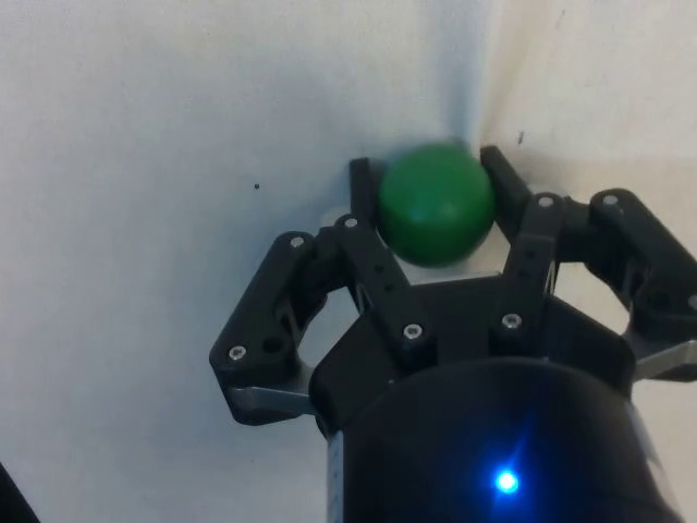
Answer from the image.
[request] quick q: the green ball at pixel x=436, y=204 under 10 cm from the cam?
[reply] Nope.
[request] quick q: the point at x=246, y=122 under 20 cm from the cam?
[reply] Nope.
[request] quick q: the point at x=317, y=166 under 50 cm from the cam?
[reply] Yep.
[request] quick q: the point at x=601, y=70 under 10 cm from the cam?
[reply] Nope.
